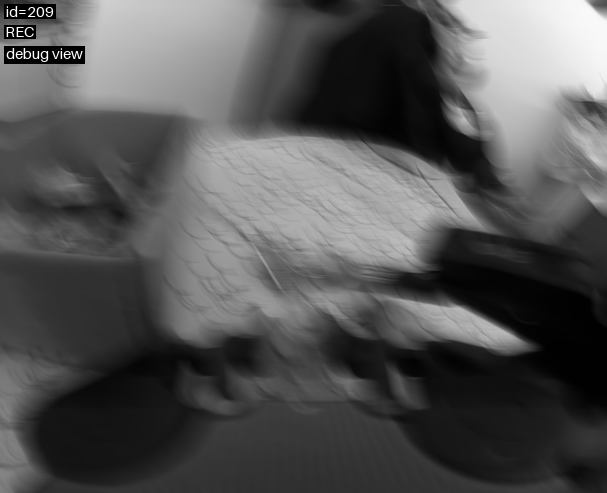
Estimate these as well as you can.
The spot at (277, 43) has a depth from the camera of 44.1 in.
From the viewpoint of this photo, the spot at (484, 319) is 9.8 in away.
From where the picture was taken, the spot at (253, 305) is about 7.8 in away.
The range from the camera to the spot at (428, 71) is 16.8 in.
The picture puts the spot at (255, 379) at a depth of 6.1 in.
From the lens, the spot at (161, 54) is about 34.1 in away.
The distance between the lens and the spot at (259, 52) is 46.9 in.
